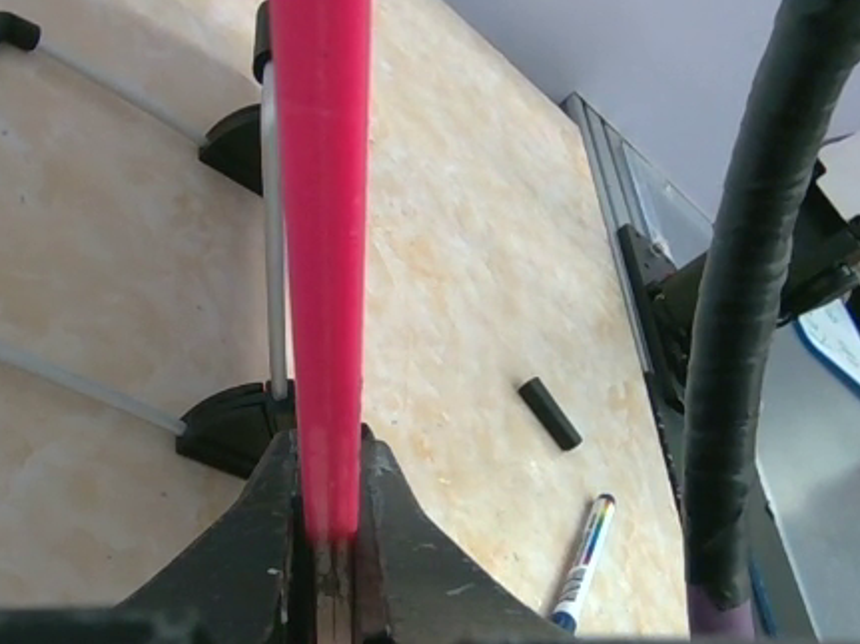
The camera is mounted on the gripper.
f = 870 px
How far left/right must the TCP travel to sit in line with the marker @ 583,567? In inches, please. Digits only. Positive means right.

+4.5

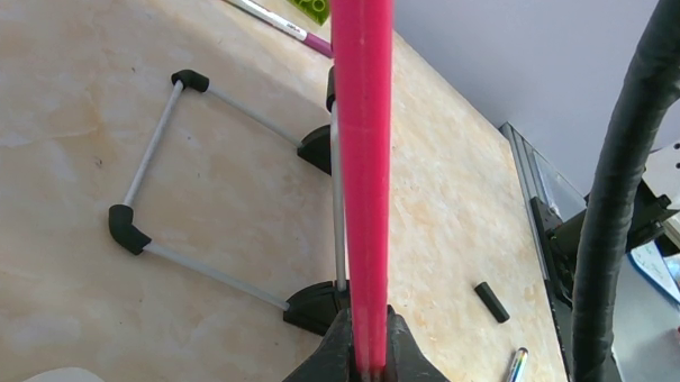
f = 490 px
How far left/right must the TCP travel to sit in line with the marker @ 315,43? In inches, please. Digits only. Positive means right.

-2.3

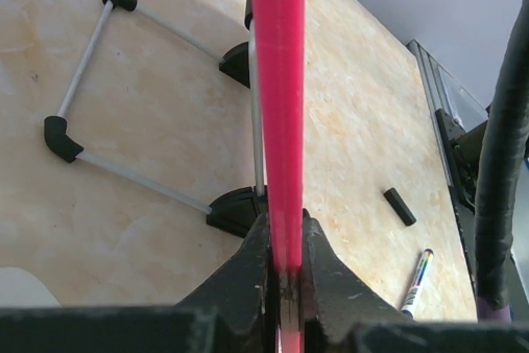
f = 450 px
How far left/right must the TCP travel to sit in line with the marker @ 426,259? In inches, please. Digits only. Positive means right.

+5.1

